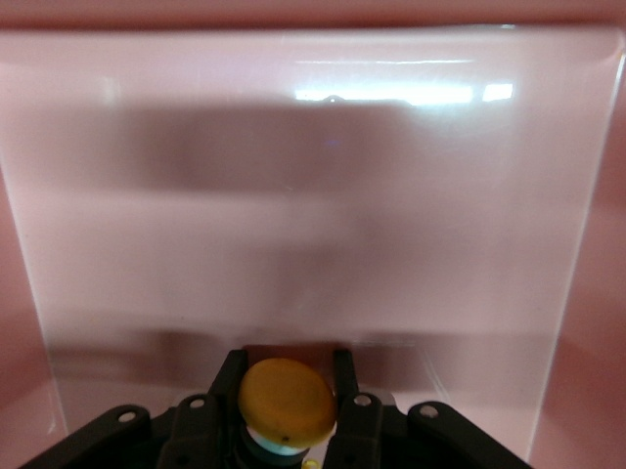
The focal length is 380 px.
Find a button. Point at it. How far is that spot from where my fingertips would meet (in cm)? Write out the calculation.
Where the fingertips would meet: at (290, 373), depth ~ 16.4 cm
Button: at (286, 403), depth ~ 13.6 cm
Forward = object depth - fingertip depth = 13.6 - 16.4 = -2.8 cm
Right of the fingertips ~ 0.0 cm
Down from the fingertips ~ 0.1 cm
Straight-line distance = sqrt(forward**2 + right**2 + down**2) = sqrt((-2.8)**2 + 0.0**2 + 0.1**2) = 2.8 cm
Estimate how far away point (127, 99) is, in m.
0.131
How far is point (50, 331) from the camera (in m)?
0.164
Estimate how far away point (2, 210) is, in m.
0.146
